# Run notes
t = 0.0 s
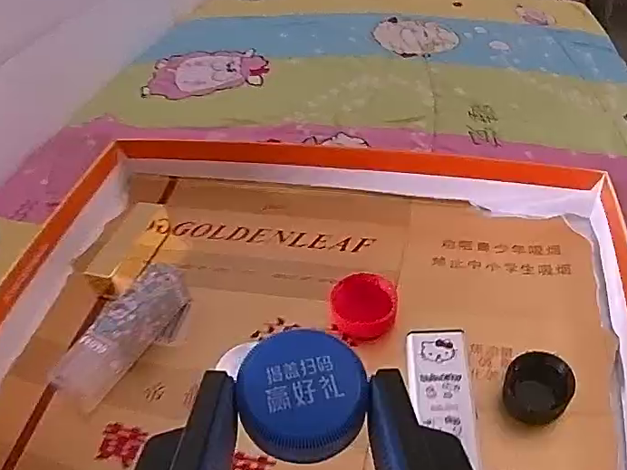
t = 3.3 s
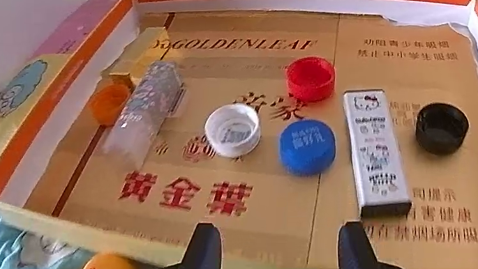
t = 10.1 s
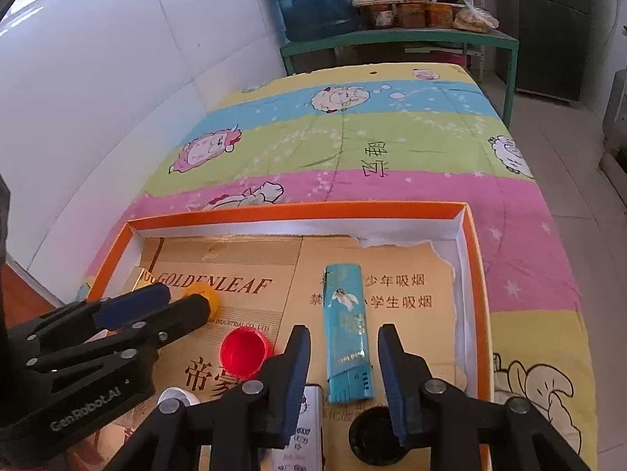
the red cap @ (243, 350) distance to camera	5.9 inches
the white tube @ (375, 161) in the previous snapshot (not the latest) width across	1.0 inches
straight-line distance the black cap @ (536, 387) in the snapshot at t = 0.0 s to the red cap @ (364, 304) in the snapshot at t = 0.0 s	3.4 inches
